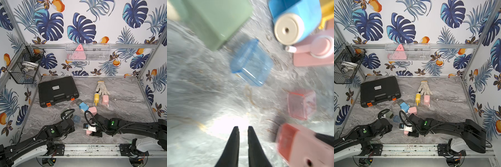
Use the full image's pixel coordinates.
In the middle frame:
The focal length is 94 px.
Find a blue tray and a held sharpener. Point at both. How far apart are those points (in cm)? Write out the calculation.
Blue tray: at (251, 63), depth ≈ 13.4 cm
Held sharpener: at (307, 147), depth ≈ 13.9 cm
Gap in the image plane ≈ 14.3 cm
Depth gap = 13.9 - 13.4 = 0.5 cm
Total distance = sqrt(gap in the image plane^2 + depth gap^2) = sqrt(14.3^2 + 0.5^2) = 14.3 cm
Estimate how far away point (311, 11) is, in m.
0.146
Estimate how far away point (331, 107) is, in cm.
31.3
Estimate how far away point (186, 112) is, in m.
0.121
